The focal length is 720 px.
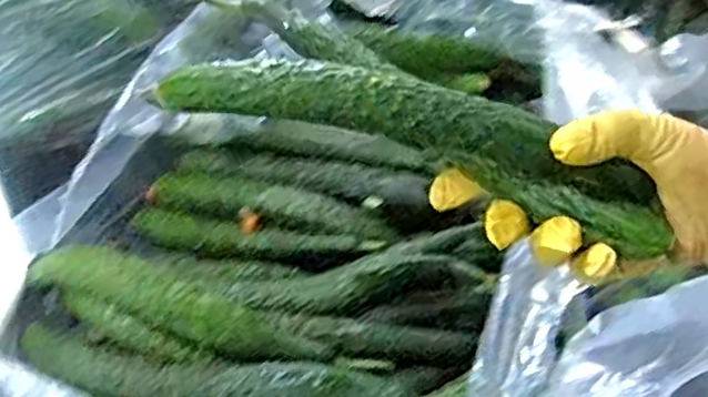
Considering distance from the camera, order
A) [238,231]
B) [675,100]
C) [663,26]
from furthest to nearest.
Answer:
[663,26] > [675,100] > [238,231]

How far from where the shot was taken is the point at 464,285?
50.7 cm

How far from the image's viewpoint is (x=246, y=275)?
0.576m

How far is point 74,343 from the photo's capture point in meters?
0.508

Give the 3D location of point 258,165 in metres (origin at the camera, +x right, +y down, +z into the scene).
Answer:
(-0.084, -0.029, 0.628)

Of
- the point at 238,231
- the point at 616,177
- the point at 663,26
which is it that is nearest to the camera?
the point at 616,177

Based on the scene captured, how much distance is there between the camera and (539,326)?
0.441 meters

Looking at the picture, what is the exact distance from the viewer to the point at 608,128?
13.69 inches

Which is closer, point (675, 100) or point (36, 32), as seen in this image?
point (36, 32)

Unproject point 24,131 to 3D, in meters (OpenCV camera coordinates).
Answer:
(-0.286, -0.058, 0.622)

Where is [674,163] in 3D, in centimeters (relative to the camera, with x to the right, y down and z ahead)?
(15.9, -1.7, 35.6)

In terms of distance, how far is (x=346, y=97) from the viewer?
14.78 inches

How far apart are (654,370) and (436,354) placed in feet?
0.510

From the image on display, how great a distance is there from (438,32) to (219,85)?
0.243 meters

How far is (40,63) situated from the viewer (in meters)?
0.614

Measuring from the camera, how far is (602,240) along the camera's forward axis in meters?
0.363

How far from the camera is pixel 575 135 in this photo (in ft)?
1.148

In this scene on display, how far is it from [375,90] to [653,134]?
14.0 cm

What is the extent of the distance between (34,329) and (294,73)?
28.7cm

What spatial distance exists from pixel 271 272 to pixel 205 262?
0.060m

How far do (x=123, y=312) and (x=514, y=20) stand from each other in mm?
370

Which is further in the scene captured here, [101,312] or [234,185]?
[234,185]

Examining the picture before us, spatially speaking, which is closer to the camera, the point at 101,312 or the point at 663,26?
the point at 101,312
